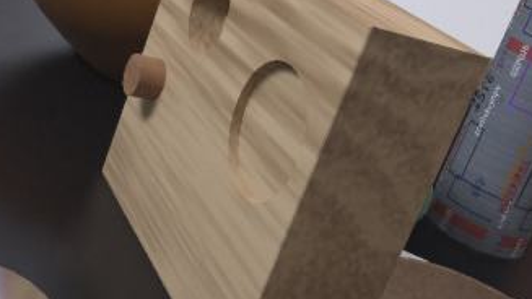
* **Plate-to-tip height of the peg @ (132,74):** 1.1 centimetres
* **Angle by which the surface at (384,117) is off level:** 90°
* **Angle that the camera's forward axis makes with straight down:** 72°
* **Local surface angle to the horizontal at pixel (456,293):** 45°
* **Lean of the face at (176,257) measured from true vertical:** 0°
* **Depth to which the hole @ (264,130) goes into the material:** 0.4 centimetres
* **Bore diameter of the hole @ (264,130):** 4.5 centimetres
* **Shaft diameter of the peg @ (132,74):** 1.7 centimetres
